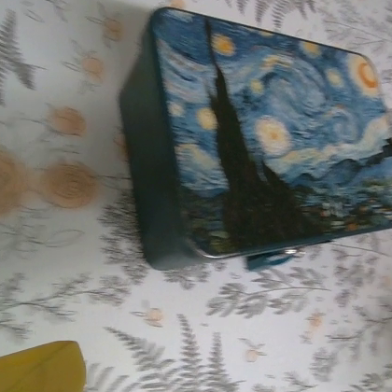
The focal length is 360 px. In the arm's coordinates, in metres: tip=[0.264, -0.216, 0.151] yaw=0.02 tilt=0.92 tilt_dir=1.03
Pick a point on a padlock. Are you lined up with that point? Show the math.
Padlock: at (272, 258)
Spot straight below the gripper: (115, 342)
Error right in the image ≈ 0.087 m
Error up in the image ≈ 0.050 m
Image right, in the arm's axes = (cos(yaw), sin(yaw)) = (cos(0.02), sin(0.02)) = (1.000, 0.020)
Image up, in the arm's axes = (-sin(yaw), cos(yaw)) = (-0.020, 1.000)
Move = error right × image right + error up × image up = 0.087 × (1.000, 0.020) + 0.050 × (-0.020, 1.000) = (0.086, 0.052) m
Goal = tip + move = (0.264, -0.216) + (0.086, 0.052) = (0.350, -0.164) m
Length of the move = √(0.086² + 0.052²) = 0.100 m
Lined up (within 0.02 m)? 0.100 ≥ 0.02, so no
